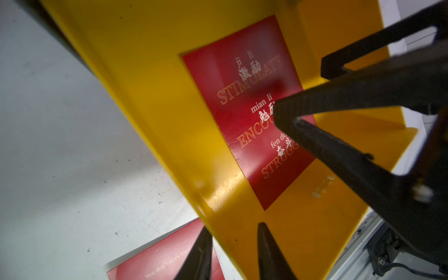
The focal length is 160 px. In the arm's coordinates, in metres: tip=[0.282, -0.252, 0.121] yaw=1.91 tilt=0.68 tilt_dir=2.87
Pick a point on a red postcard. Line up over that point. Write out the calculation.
Red postcard: pixel (243, 72)
Spot straight below the gripper: (214, 211)
Gap right in the picture: about 0.021 m
Gap up in the picture: about 0.106 m
Picture right, in the arm's axes = (cos(yaw), sin(yaw)) = (cos(1.91), sin(1.91)) = (-0.333, 0.943)
Picture up, in the arm's axes = (-sin(yaw), cos(yaw)) = (-0.943, -0.333)
Move = gap right * picture right + gap up * picture up = 0.021 * (-0.333, 0.943) + 0.106 * (-0.943, -0.333) = (-0.107, -0.015) m
Target = tip + move = (0.282, -0.252) + (-0.107, -0.015) = (0.175, -0.267) m
Length of the move = sqrt((-0.107)^2 + (-0.015)^2) = 0.108 m
Lined up already (within 0.02 m)? 0.108 >= 0.02, so no
